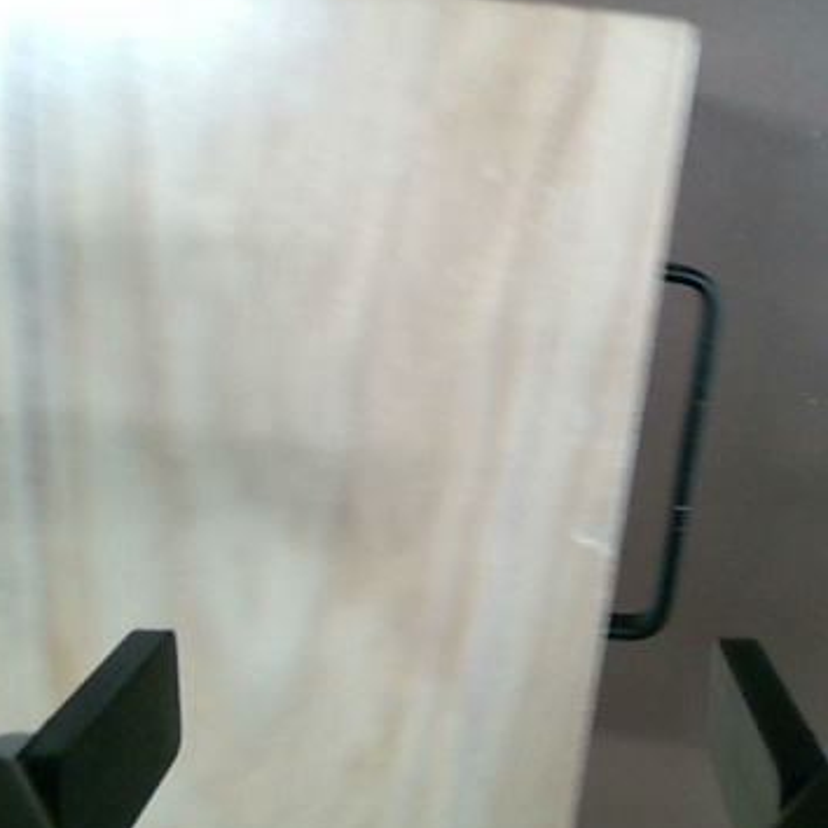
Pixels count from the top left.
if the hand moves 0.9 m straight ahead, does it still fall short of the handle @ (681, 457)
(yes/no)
no
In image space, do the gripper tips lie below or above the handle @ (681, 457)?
below
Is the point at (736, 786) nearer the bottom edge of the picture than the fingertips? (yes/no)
yes
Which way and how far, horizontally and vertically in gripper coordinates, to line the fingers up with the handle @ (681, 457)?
0.115 m to the right / 0.035 m down
